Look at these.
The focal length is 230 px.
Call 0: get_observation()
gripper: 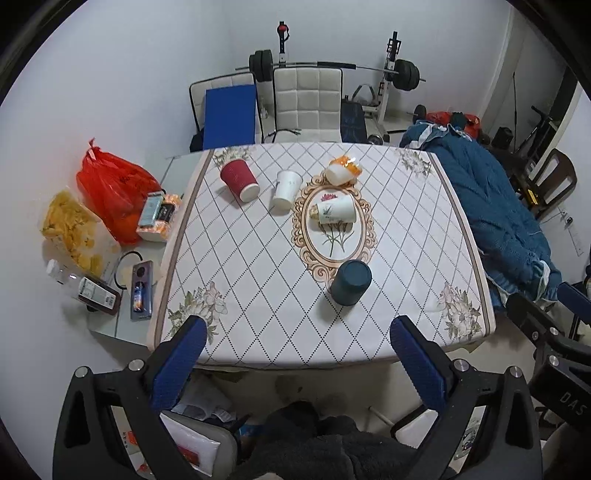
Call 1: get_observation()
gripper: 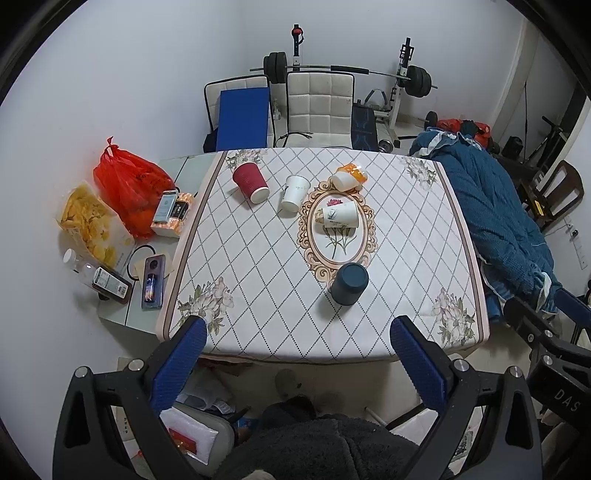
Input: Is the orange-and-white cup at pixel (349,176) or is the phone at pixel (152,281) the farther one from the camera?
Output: the orange-and-white cup
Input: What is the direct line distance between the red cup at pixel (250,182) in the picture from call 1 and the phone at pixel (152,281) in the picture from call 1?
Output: 392 mm
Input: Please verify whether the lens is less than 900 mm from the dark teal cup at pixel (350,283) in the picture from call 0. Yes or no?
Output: yes
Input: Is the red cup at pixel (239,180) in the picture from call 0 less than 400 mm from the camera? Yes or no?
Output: no
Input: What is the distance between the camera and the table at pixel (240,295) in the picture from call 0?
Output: 487 mm
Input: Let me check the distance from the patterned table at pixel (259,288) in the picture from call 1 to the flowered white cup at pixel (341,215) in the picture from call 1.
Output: 269 mm
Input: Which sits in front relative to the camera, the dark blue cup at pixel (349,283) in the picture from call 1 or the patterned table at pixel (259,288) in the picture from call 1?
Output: the dark blue cup
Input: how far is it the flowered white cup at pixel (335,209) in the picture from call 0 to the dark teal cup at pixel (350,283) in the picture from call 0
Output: 204 mm
